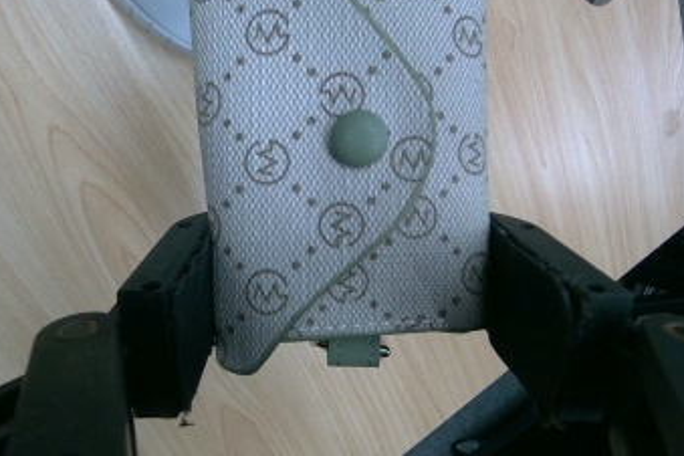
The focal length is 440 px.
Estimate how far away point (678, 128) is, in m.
0.383
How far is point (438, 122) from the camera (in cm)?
7.7
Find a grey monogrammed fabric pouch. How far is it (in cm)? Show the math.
Position in the image: (352, 243)
Edges: (206, 172), (485, 166)
Size in the image = √((485 - 206)² + (172 - 166)²) = 279 px
Actual size ≈ 5.0 cm
Depth = focal length × actual size / size in the image = 440 × 5.0 / 279 = 7.9 cm
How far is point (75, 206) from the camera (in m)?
0.210
